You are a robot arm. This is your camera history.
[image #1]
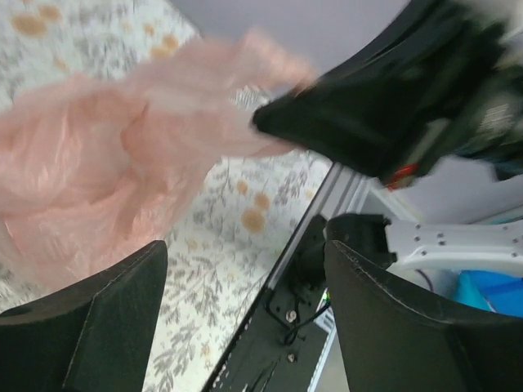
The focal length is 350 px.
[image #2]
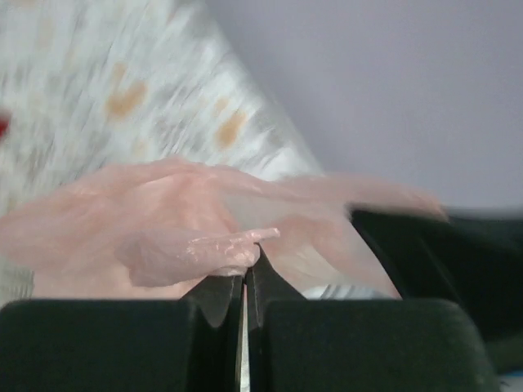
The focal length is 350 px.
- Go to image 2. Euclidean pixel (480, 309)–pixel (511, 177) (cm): 48.7
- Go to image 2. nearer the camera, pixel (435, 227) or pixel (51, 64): pixel (435, 227)
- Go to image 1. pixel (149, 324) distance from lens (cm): 11.9
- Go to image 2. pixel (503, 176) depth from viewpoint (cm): 55.7
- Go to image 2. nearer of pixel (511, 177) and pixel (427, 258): pixel (427, 258)
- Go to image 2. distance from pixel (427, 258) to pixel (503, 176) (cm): 48.8
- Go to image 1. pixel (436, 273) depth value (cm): 72.1
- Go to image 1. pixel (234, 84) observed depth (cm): 21.3
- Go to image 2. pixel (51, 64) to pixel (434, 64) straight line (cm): 54.1
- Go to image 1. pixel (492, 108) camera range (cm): 19.2
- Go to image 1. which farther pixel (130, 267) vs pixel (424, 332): pixel (130, 267)
